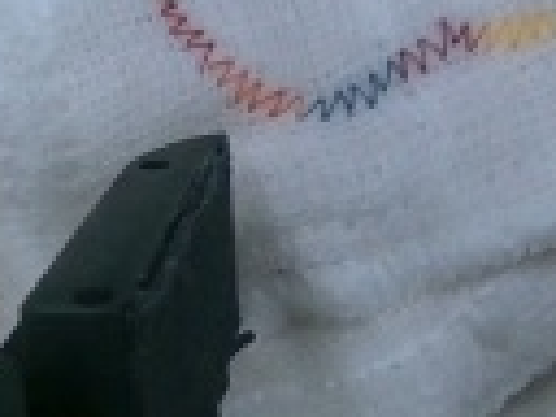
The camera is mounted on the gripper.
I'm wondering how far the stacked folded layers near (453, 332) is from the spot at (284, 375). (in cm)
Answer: 2.0 cm.
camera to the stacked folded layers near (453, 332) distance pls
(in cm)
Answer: 10.5 cm.
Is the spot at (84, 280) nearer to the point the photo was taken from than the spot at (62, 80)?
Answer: Yes.
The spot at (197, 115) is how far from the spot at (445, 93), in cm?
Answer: 3.1 cm.
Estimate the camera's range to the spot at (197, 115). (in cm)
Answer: 9.9 cm.
